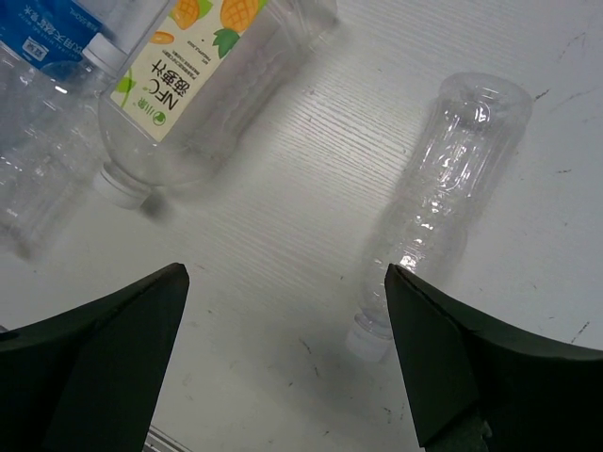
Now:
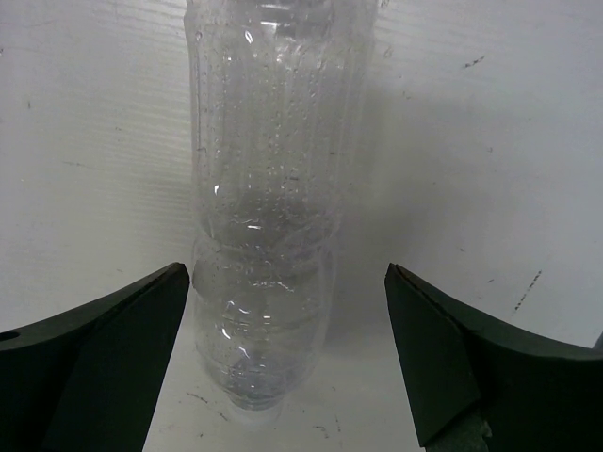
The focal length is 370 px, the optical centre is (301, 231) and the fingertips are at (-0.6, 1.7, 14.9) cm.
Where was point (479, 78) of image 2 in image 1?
[565, 180]
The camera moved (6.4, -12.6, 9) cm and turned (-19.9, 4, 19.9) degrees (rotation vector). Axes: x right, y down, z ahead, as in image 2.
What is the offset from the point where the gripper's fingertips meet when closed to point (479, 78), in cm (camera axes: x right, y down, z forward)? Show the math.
In image 1: (565, 180)
Lens distortion: small
Without the rotation = (565, 180) rotated by (19.9, -4, -19.9) degrees = (507, -53)
Shift in y = -53 − 78 = -131 px
Pixels from centre = -53 − 231 = -284 px
Depth = (focal length × move down − pixels from centre × move ahead) ÷ shift = (370 × (-12.6) − (-284) × 9) ÷ (-131) = (-4662 − (-2556)) ÷ (-131) = -2106 ÷ (-131) = 16.1 cm
Right of the camera = (x − centre x) × depth ÷ focal length = (479 − 301) × 16.1 ÷ 370 = 7.7 cm
Down from the camera = (y − centre y) × depth ÷ focal length = (78 − 231) × 16.1 ÷ 370 = -6.7 cm
From the fingertips = (right, down, depth) − fingertips = (7.7, -6.7, 16.1) − (-0.6, 1.7, 14.9) = (8.3, -8.4, 1.2) cm
Would closing now pinch that exact spot? no
